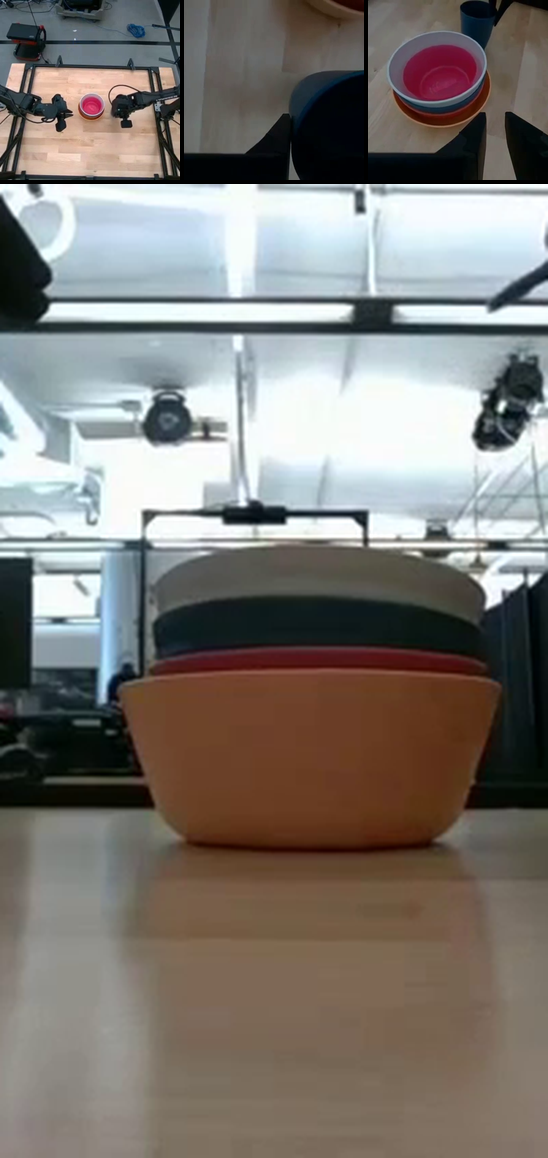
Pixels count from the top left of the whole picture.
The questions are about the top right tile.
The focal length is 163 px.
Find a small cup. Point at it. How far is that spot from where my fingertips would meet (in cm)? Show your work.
Where the fingertips would meet: at (494, 120), depth ≈ 11.0 cm
Small cup: at (478, 20), depth ≈ 32.0 cm
Forward = object depth − fingertip depth = 32.0 − 11.0 = 21.0 cm
Right of the fingertips ≈ -1.3 cm
Down from the fingertips ≈ -16.1 cm
Straight-line distance = √(forward² + right² + down²) = √(21.0² + (-1.3)² + (-16.1)²) = 26.5 cm
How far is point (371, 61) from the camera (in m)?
0.372
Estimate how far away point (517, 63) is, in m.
0.419
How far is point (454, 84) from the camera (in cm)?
30.9
